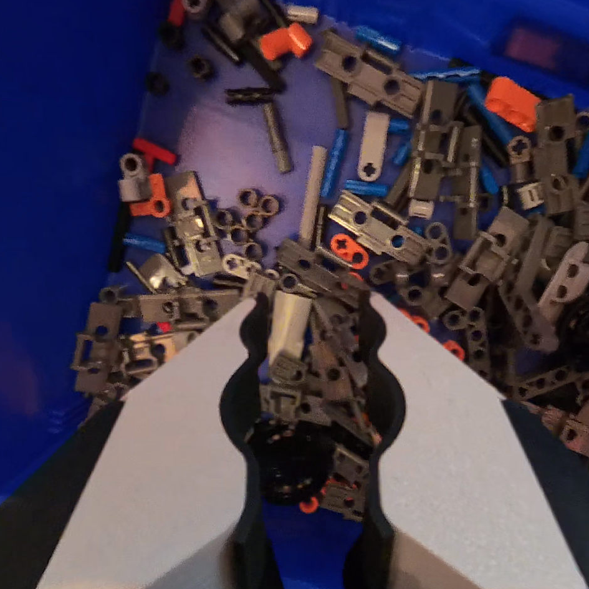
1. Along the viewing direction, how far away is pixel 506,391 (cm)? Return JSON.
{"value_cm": 19.2}
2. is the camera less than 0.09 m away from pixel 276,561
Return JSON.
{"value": false}
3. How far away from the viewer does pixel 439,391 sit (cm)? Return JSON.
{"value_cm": 9.3}
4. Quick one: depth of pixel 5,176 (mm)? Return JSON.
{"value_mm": 138}
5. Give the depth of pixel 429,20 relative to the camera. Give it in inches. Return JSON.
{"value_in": 6.4}
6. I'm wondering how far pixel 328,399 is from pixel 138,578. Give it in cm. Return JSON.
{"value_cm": 13.7}
